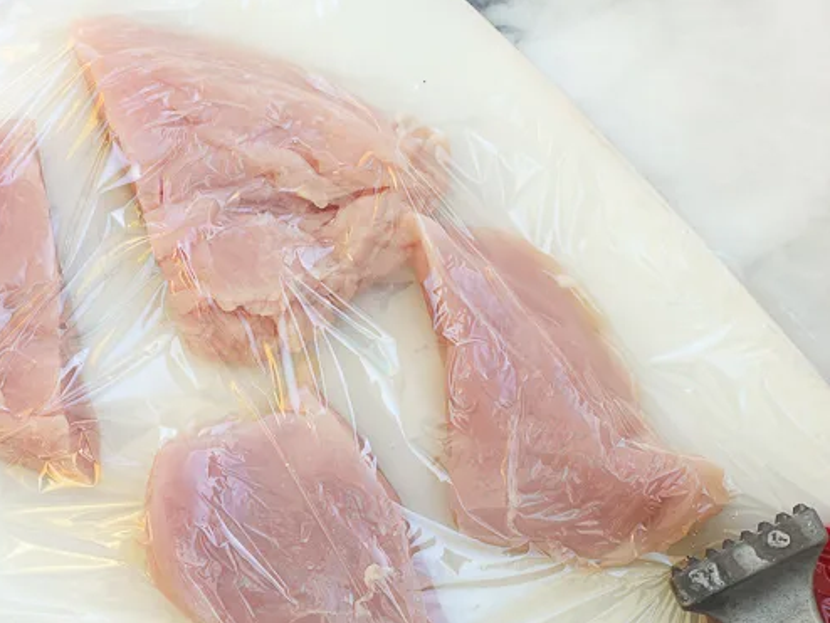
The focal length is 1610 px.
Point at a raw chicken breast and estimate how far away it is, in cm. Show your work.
Pixel: (254, 183)
Edge pixels: (86, 26), (365, 284)
Size in the image = √((365 − 86)² + (284 − 26)²) = 380 px
Physical size ≈ 12.3 cm
Depth = focal length × physical size ÷ size in the image = 1610 × 12.3 ÷ 380 = 52.1 cm
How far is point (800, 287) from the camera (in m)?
0.55
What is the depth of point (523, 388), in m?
0.51
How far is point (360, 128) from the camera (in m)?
0.52
